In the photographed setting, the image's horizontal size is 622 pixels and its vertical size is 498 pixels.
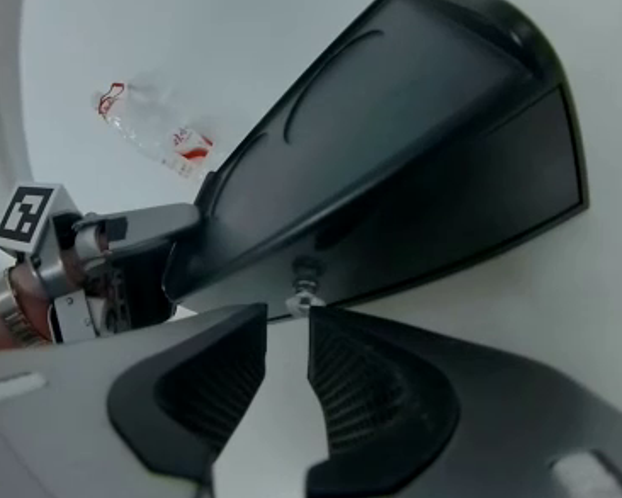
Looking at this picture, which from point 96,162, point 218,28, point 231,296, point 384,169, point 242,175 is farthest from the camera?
point 96,162

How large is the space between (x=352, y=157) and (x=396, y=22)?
7.6 cm

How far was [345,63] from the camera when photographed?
0.12 metres

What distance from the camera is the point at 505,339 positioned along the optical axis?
0.10 m

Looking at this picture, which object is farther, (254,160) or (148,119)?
(148,119)

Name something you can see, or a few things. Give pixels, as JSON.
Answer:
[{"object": "small metal knob", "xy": [299, 294]}]

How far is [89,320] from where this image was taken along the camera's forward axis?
157 millimetres

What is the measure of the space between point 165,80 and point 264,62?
0.18 meters

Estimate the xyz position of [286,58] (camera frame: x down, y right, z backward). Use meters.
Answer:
(-0.277, -0.033, -0.308)

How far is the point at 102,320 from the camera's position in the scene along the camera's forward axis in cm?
16.5

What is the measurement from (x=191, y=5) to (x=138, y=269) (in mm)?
355

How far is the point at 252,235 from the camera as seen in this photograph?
0.13 metres

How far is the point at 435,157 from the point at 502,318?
8.5cm

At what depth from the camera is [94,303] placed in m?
0.16

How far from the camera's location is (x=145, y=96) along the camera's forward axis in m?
0.35

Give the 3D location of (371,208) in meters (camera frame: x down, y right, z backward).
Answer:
(-0.015, 0.023, -0.095)

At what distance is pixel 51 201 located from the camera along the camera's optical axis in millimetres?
146

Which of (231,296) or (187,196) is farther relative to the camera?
(187,196)
